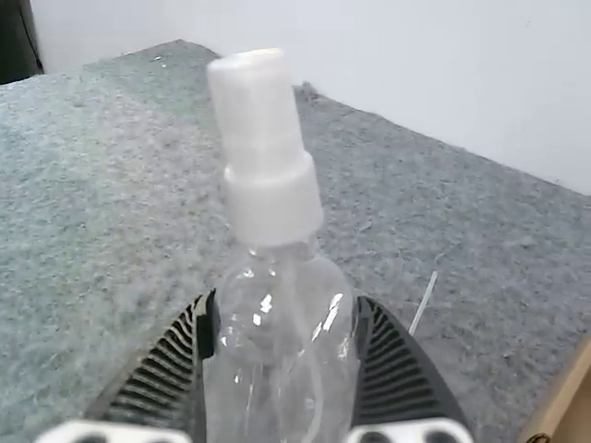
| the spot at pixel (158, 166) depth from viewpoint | 0.403 metres. |
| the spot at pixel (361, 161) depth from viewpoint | 0.425 metres. |
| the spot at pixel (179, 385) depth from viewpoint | 0.086 metres. |
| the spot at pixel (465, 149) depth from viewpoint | 0.456 metres. |
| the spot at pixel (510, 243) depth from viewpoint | 0.337 metres. |
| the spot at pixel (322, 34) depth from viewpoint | 0.517 metres. |
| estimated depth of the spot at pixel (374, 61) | 0.486 metres. |
